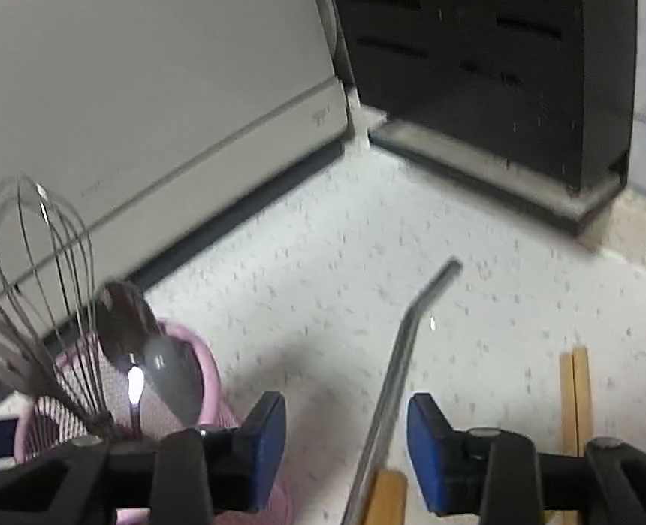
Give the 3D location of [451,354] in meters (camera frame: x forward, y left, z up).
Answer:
(0.280, -0.065, -0.047)

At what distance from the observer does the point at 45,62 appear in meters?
0.27

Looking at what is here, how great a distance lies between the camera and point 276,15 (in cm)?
35.3

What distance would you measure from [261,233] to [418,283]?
0.13 m

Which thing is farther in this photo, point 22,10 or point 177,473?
point 22,10

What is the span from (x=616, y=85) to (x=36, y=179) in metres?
0.31

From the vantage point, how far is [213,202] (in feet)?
1.28

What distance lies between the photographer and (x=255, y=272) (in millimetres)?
365

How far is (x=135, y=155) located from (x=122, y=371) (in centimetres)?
17.7

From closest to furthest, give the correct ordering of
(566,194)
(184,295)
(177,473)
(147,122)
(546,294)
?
(177,473), (566,194), (546,294), (147,122), (184,295)

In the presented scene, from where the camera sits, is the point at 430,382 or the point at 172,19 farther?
the point at 172,19

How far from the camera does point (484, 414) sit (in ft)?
0.82

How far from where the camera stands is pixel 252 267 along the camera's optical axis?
369mm

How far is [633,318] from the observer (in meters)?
0.26

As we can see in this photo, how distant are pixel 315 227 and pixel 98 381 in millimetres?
213

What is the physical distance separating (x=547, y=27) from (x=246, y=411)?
234mm

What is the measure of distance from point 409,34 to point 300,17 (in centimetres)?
12.4

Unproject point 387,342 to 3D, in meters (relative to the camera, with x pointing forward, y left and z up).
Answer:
(0.297, -0.035, -0.043)

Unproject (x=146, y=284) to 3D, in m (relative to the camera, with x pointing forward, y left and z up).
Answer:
(0.380, 0.123, -0.015)

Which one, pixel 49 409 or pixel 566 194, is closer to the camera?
pixel 49 409

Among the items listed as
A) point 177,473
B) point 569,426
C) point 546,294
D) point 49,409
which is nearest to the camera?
point 177,473

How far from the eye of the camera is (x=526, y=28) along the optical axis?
21.0 cm

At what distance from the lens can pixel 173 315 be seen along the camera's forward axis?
354 millimetres
